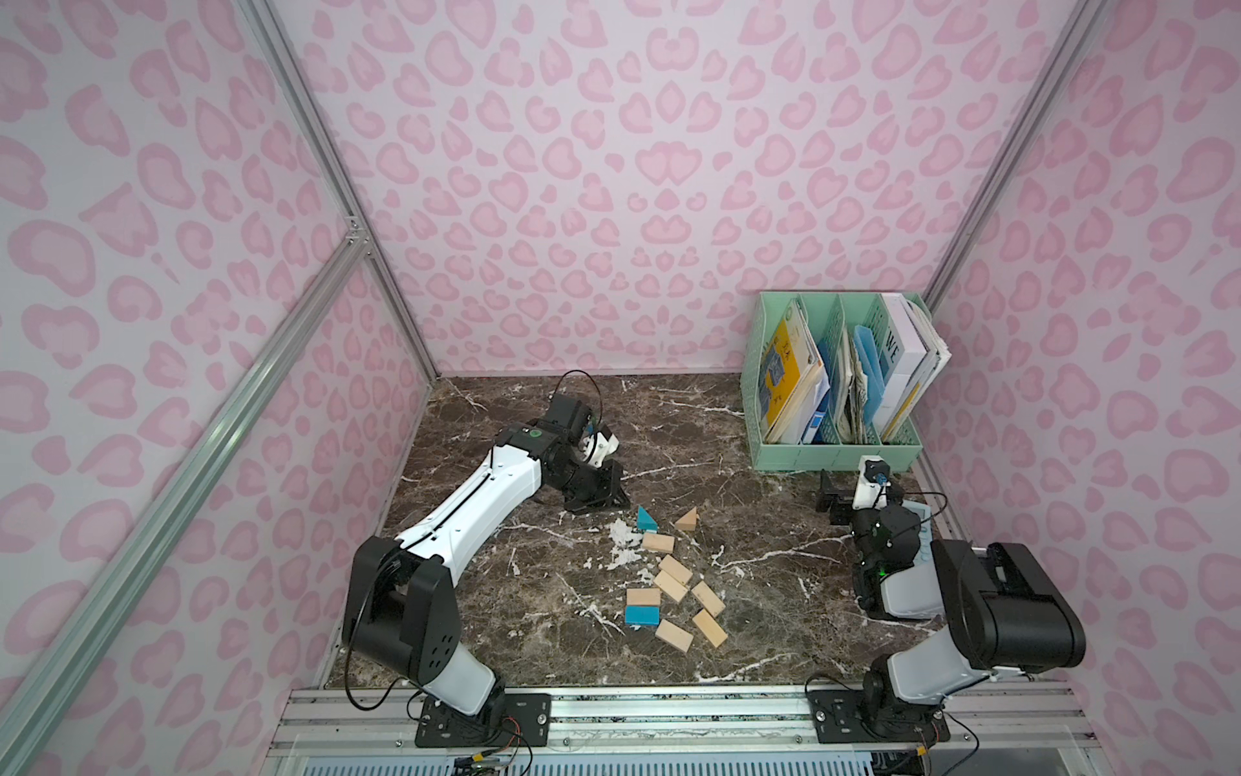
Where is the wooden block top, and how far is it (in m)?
(651, 542), 0.934 m
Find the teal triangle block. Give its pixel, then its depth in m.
(646, 522), 0.949 m
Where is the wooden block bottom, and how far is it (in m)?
(673, 635), 0.827 m
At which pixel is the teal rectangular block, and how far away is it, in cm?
(634, 615), 84.5 cm
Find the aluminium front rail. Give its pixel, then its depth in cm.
(318, 723), 76.1 cm
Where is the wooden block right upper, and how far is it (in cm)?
(704, 593), 86.9 cm
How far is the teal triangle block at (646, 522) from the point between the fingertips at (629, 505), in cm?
14.4
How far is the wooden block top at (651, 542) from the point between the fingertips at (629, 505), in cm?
15.2
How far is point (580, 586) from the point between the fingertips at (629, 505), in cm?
19.7
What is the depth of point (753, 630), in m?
0.84
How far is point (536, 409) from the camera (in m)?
1.17
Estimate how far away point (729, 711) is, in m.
0.77
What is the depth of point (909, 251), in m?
1.02
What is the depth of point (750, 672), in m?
0.80
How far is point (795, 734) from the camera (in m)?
0.74
